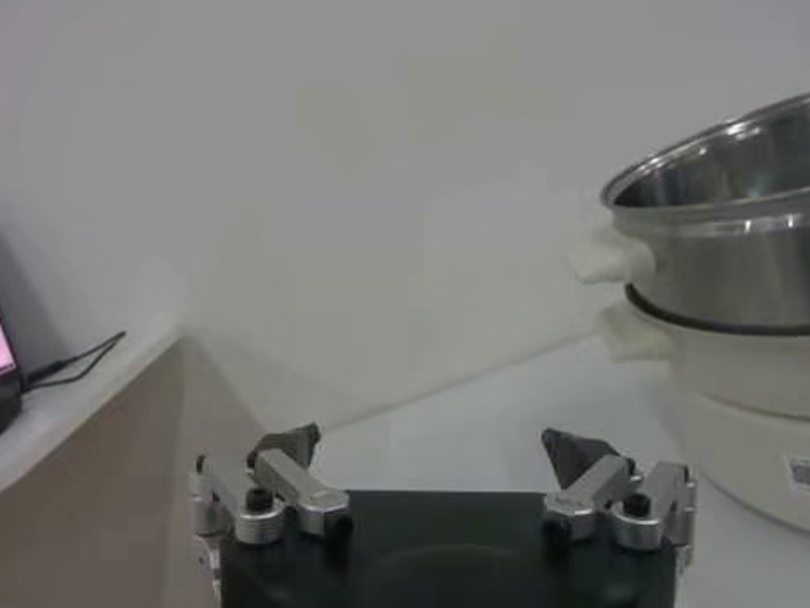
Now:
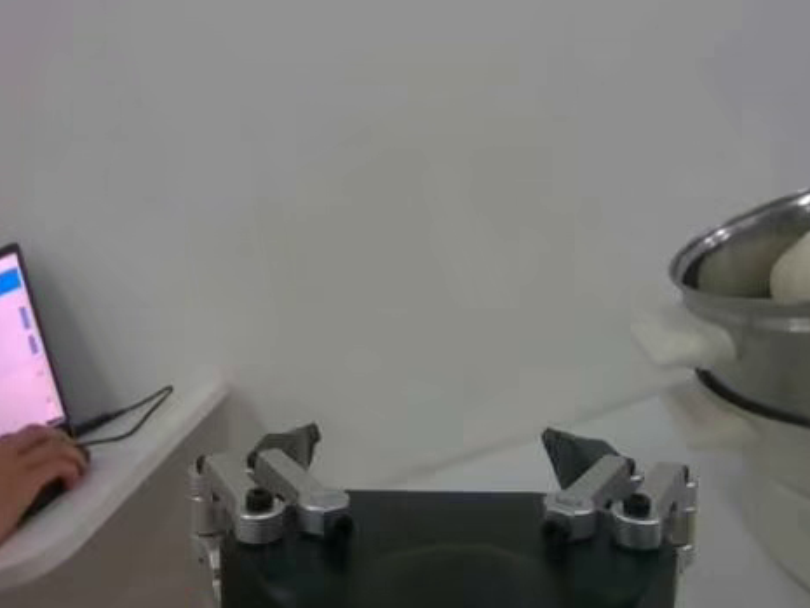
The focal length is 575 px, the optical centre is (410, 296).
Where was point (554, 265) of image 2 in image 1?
[503, 204]
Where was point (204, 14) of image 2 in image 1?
out of view
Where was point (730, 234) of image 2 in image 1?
[663, 162]
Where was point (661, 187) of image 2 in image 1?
[606, 125]
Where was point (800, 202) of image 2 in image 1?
[730, 131]
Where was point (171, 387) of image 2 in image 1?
[124, 333]
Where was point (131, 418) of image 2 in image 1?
[83, 364]
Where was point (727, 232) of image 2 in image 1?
[660, 160]
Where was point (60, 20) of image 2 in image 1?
out of view
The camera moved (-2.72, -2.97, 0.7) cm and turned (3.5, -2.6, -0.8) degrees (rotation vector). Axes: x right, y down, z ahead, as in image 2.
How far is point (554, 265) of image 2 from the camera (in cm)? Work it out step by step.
In image 1: (503, 204)
Lens distortion: small
With the camera's turn undone = (503, 204) rotated by (-3.5, 2.6, 0.8) degrees = (530, 241)
Parallax in x = 530 - 554 = -24 px
Pixels from centre = 530 - 410 = 120 px
Depth = (focal length * move right - pixels from centre * move ahead) / parallax = (575 * (-2.72) - 120 * 0.7) / (-24) = (-1564 - 84) / (-24) = -1648 / (-24) = 68.7 cm
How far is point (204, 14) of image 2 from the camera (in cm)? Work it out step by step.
In image 1: out of view, so can't triangulate
Estimated depth ≈ 64.4 cm
